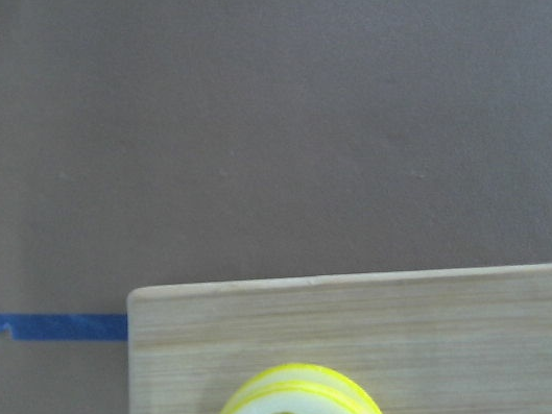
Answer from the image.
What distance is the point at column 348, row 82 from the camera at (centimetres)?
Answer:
Approximately 19 centimetres.
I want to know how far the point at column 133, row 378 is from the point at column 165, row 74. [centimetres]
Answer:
That's roughly 12 centimetres.
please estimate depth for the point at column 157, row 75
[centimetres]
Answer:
The camera is 19 centimetres from the point at column 157, row 75.
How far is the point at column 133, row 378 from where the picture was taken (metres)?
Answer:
Close to 0.17 metres.
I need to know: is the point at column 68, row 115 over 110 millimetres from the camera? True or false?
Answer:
true
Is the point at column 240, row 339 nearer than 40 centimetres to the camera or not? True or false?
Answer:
true
